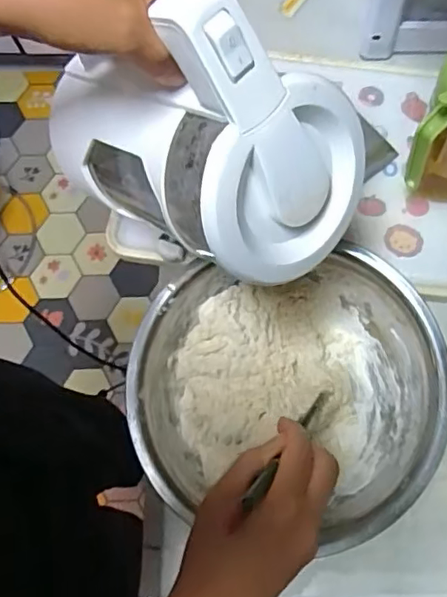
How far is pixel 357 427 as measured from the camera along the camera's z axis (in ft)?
1.787

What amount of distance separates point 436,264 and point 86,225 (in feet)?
3.562

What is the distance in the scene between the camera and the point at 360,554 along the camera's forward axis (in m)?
0.515

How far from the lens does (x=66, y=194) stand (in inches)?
60.57

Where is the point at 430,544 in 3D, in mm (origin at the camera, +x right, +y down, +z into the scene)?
(192, 222, 510)

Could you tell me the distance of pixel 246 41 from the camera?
287mm

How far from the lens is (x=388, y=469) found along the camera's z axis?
0.502 m

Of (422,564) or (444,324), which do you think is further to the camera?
(444,324)

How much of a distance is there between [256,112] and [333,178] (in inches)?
3.33

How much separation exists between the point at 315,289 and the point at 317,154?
0.233 m

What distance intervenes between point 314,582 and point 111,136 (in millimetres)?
408

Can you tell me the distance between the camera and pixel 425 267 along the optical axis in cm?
57.3

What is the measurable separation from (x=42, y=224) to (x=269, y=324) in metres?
1.090

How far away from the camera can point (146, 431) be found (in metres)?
0.478

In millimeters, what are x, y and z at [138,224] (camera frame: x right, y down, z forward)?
(-84, -78, 600)

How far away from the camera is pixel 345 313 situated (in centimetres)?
57.2

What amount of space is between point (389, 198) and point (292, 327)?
186 millimetres

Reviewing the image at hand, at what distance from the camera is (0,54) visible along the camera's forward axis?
59.27 inches

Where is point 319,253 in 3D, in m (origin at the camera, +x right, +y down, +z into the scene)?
(0.067, -0.031, 0.375)
